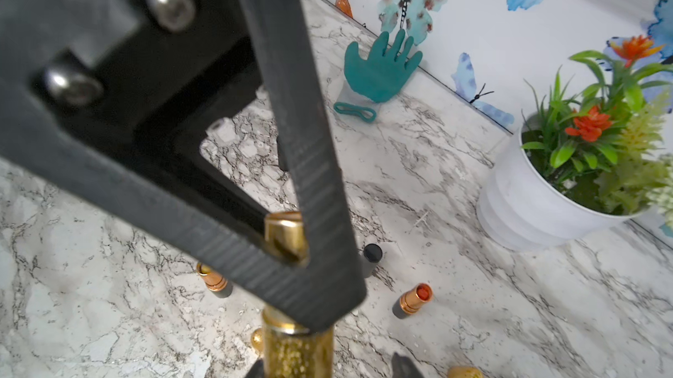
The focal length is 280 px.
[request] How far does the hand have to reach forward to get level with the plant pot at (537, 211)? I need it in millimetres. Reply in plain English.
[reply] Something like 185 millimetres.
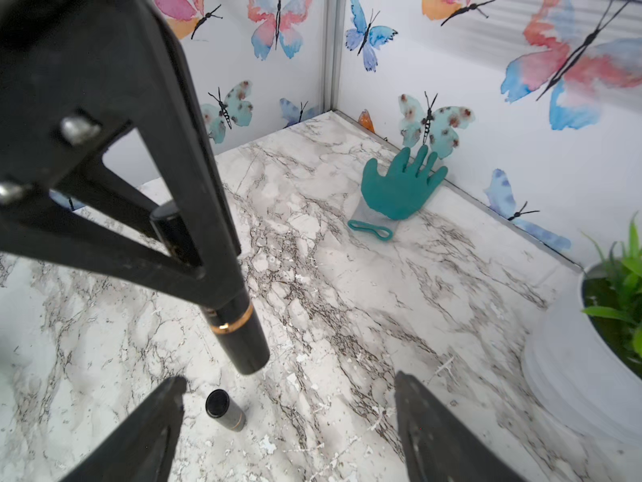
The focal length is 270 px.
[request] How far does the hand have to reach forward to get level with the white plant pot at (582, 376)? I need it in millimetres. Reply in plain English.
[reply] Something like 80 millimetres.
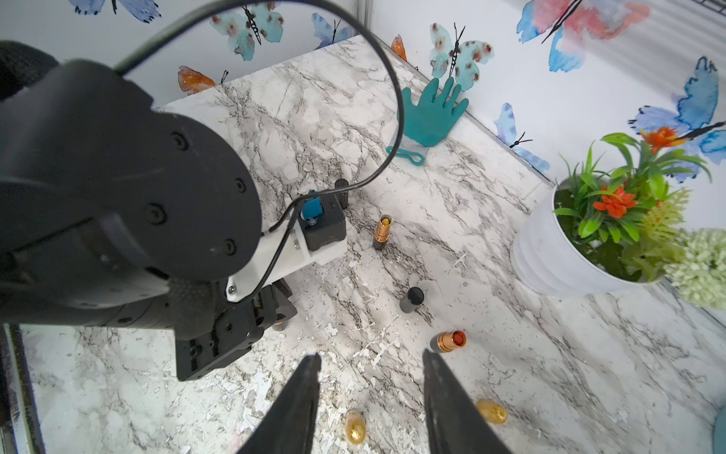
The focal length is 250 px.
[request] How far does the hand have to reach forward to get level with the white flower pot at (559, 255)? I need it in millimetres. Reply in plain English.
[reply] Something like 170 millimetres.
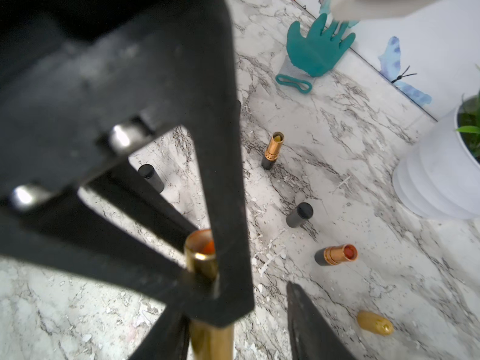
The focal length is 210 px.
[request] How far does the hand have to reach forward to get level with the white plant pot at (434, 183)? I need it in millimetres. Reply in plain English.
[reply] Something like 154 millimetres.
